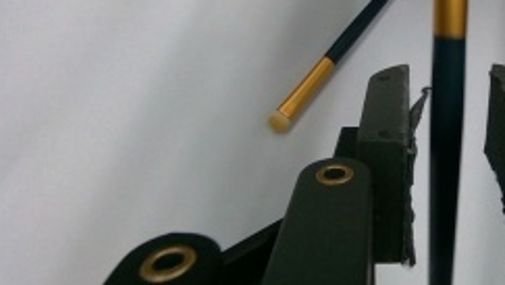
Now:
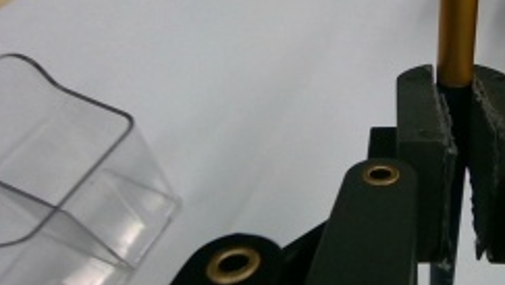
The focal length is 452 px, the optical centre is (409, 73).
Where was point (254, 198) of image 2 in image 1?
[6, 192]
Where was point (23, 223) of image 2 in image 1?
out of view
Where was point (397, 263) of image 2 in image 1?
on the gripper
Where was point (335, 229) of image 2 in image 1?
on the gripper
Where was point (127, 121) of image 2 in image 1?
out of view
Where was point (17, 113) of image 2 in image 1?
out of view
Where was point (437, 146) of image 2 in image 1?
on the gripper
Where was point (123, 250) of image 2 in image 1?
out of view
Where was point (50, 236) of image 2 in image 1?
out of view
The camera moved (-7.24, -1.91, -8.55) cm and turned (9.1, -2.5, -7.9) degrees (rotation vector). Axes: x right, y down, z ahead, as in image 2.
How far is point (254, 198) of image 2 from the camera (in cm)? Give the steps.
In image 1: (6, 192)
Lens distortion: small
Without the rotation = (6, 192) rotated by (-9.1, 2.5, 7.9) degrees = (6, 209)
Parallax in x = 6 - 254 = -248 px
Pixels from centre = 6 - 409 = -403 px
Depth = (focal length * move right - pixels from centre * move ahead) / parallax = (452 * (-7.24) - (-403) * (-8.55)) / (-248) = (-3272.48 - 3445.65) / (-248) = -6718.13 / (-248) = 27.1 cm
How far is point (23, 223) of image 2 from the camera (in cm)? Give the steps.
In image 1: out of view, so can't triangulate
Depth: about 20.8 cm
